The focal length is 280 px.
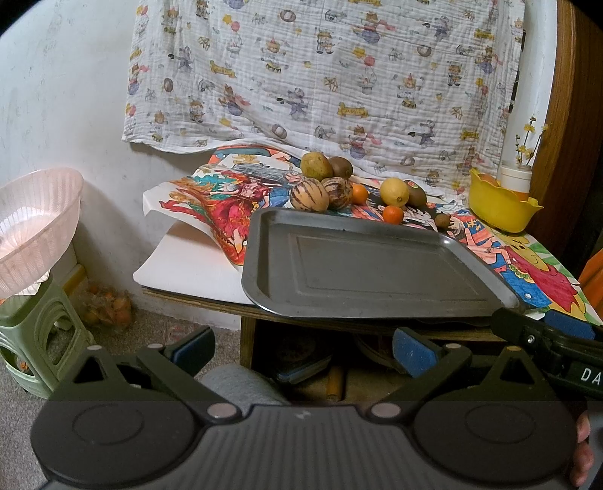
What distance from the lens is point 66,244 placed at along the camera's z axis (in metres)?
0.506

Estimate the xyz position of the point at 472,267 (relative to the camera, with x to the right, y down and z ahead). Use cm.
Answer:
(23.1, 0.8, 33.6)

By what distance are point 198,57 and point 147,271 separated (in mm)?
567

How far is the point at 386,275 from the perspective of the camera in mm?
287

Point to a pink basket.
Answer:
(32, 230)

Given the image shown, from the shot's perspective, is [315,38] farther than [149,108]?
No

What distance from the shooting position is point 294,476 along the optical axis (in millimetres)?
39

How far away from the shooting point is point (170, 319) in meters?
0.976

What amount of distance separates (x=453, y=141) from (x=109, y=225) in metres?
1.054

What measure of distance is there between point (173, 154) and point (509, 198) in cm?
82.6

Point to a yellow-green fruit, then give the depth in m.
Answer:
(316,166), 0.514 m

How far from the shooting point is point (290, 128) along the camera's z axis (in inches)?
23.07

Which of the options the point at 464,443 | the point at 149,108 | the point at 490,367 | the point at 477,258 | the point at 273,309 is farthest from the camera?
the point at 149,108

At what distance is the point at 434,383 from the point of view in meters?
0.068

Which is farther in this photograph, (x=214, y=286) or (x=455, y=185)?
(x=455, y=185)

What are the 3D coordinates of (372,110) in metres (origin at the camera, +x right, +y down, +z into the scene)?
(0.156, -0.344, 0.556)

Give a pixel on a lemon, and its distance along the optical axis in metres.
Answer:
[394,192], 0.470 metres

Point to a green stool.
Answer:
[36, 339]

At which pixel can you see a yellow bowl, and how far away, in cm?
(503, 209), 50.6 cm

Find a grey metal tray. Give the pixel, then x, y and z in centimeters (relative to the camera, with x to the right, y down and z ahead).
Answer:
(362,271), at (6.0, 1.0, 28.6)

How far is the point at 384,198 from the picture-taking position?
48.9 cm

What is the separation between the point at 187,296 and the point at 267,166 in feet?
1.264

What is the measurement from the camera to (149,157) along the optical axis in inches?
25.25
